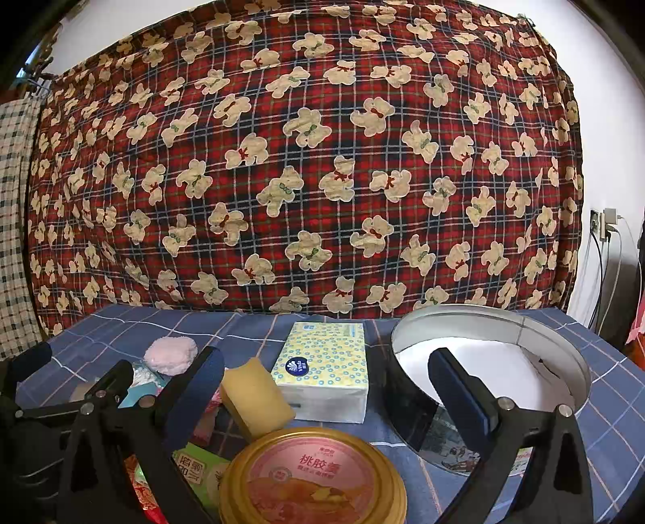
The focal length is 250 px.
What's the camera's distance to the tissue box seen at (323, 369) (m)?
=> ~0.221 metres
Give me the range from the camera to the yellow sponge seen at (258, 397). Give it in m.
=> ~0.170 metres
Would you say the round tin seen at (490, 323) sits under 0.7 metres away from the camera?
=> yes
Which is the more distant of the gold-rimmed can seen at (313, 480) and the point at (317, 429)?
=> the point at (317, 429)
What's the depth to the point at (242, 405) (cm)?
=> ~16.2 centimetres
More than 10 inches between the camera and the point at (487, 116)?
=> yes
